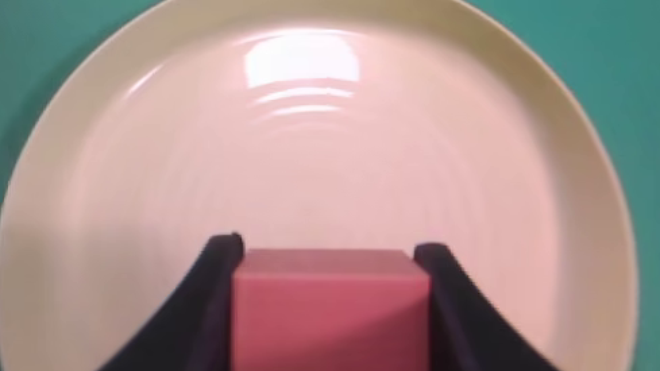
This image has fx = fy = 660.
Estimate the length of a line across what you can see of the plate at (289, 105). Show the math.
Real size ≈ 21.1 cm
Opposite edges: (5, 197), (616, 181)
Size in pixels = √((616 − 5)² + (197 − 181)²) = 611 px
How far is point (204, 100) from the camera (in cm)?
26.4
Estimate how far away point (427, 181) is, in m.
0.25
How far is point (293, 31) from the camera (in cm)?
27.5
